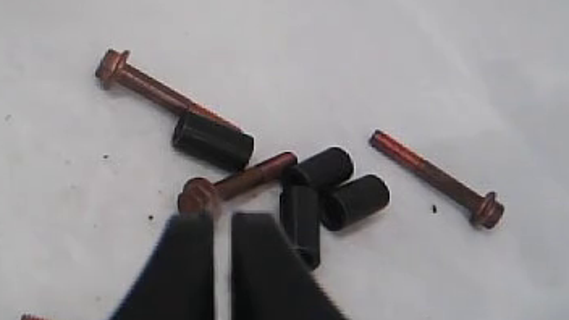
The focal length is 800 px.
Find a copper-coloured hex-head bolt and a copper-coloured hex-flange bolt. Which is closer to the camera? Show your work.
Copper-coloured hex-head bolt: at (201, 194), depth ≈ 32.8 cm
Copper-coloured hex-flange bolt: at (485, 209), depth ≈ 40.0 cm
Depths: 32.8 < 40.0
Answer: copper-coloured hex-head bolt
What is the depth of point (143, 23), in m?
0.404
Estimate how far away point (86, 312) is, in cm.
28.1
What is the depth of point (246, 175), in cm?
35.0
